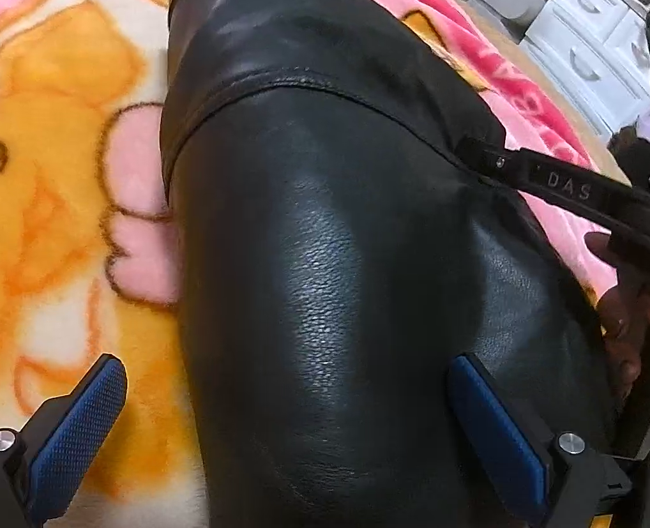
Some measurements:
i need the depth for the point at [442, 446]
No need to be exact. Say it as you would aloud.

ten centimetres

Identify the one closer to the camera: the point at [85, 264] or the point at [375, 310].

the point at [375, 310]

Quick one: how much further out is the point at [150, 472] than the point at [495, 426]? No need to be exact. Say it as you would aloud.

three centimetres

